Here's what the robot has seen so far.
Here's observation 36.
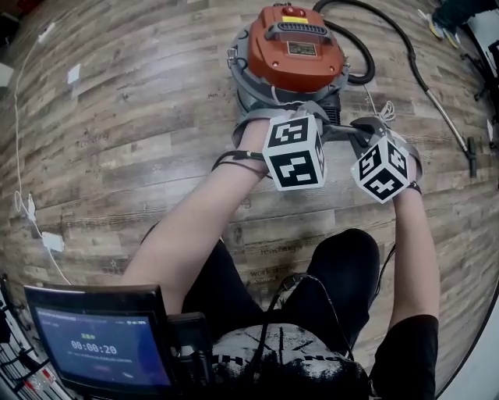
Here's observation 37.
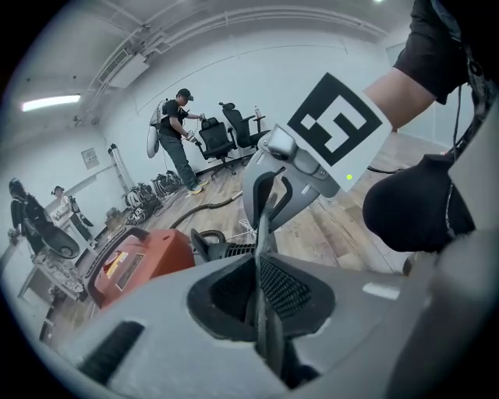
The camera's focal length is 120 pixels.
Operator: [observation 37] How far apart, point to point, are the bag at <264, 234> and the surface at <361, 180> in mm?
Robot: 1077
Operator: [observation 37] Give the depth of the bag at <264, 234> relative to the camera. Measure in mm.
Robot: 158
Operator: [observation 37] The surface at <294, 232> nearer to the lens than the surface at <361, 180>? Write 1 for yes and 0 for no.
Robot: 1
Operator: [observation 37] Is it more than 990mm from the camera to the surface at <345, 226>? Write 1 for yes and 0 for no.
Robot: 0
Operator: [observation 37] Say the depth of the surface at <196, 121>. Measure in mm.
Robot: 2094
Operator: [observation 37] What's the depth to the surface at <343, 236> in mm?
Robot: 479
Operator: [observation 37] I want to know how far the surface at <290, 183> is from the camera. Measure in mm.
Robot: 142
